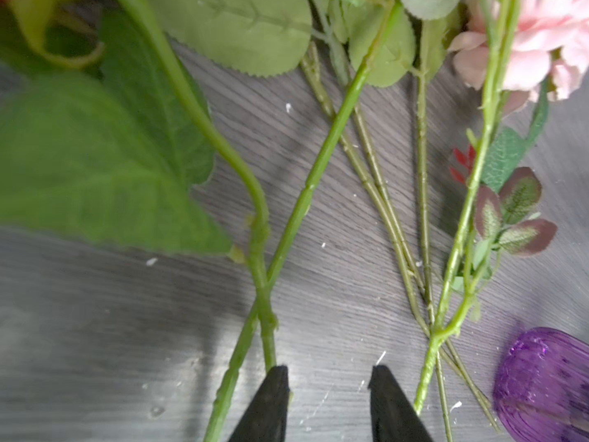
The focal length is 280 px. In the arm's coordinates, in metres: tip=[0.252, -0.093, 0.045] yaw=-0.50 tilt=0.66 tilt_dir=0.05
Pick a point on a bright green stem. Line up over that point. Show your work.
Bright green stem: pixel (392, 9)
Spot straight below the gripper: (278, 336)
Error right in the image: about 0.041 m
Error up in the image: about 0.128 m
Image right, in the arm's axes = (cos(yaw), sin(yaw)) = (cos(-0.50), sin(-0.50)) = (0.878, -0.479)
Image up, in the arm's axes = (-sin(yaw), cos(yaw)) = (0.479, 0.878)
Move = error right * image right + error up * image up = 0.041 * (0.878, -0.479) + 0.128 * (0.479, 0.878) = (0.097, 0.093) m
New position = tip + move = (0.252, -0.093) + (0.097, 0.093) = (0.349, 0.000) m
Length of the move = sqrt(0.097^2 + 0.093^2) = 0.134 m
Lined up already (within 0.02 m)? 0.134 >= 0.02, so no
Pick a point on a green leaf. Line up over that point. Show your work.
Green leaf: pixel (249, 27)
Spot straight below the gripper: (278, 336)
Error right in the image: about -0.013 m
Error up in the image: about 0.111 m
Image right, in the arm's axes = (cos(yaw), sin(yaw)) = (cos(-0.50), sin(-0.50)) = (0.878, -0.479)
Image up, in the arm's axes = (-sin(yaw), cos(yaw)) = (0.479, 0.878)
Move = error right * image right + error up * image up = -0.013 * (0.878, -0.479) + 0.111 * (0.479, 0.878) = (0.042, 0.104) m
New position = tip + move = (0.252, -0.093) + (0.042, 0.104) = (0.294, 0.011) m
Length of the move = sqrt(0.042^2 + 0.104^2) = 0.112 m
Lined up already (within 0.02 m)? 0.112 >= 0.02, so no
